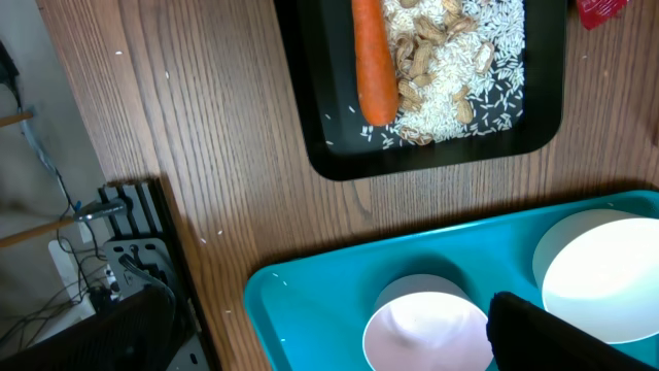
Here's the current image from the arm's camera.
Query: On which side, left or right, of the fingers is the small pink round bowl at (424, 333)?
[A] left
[B] right
Result: B
Query: Closer to the TCP: the white cup at (595, 257) or the teal tray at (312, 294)?
[A] the teal tray
[B] the white cup
Result: A
Query: how far do the fingers have to go forward to get to the small pink round bowl
[A] 270 millimeters
[B] 167 millimeters
Result: B
